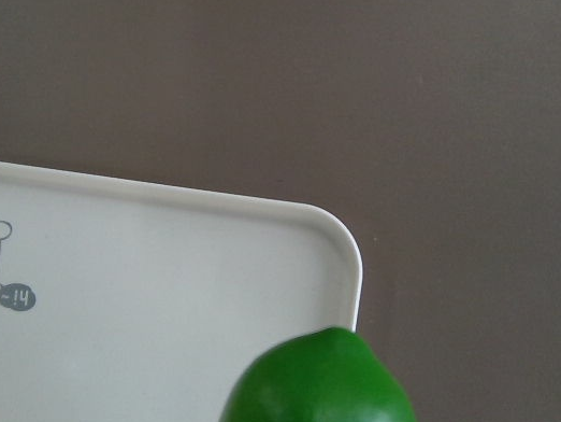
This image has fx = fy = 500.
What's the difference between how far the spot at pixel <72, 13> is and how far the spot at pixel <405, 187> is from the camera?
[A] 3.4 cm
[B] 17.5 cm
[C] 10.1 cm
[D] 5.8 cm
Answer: [D] 5.8 cm
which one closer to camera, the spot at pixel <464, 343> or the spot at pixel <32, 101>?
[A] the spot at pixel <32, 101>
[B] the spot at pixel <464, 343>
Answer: [B] the spot at pixel <464, 343>
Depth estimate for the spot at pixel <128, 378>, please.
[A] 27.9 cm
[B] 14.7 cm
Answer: [A] 27.9 cm
